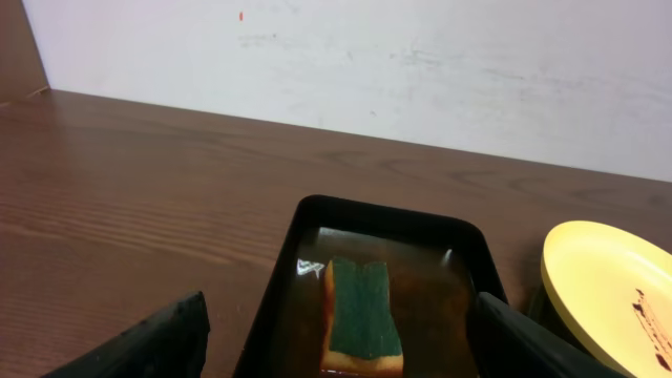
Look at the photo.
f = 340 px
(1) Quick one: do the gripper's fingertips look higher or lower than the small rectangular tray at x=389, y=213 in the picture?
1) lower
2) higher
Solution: 1
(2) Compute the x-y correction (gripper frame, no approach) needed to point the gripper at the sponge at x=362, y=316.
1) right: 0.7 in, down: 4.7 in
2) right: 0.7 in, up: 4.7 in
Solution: 1
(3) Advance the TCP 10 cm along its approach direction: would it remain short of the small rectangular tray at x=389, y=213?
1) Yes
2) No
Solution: 1
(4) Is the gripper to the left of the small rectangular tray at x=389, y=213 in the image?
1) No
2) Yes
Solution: 2
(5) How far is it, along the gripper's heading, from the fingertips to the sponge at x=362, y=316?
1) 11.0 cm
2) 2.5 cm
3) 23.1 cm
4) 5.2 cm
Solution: 1
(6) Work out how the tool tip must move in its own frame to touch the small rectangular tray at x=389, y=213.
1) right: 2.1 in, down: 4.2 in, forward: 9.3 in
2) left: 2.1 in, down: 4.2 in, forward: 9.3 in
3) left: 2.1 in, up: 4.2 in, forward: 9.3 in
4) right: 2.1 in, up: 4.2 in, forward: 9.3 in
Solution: 1
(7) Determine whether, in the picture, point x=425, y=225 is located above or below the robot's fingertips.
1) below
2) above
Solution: 2
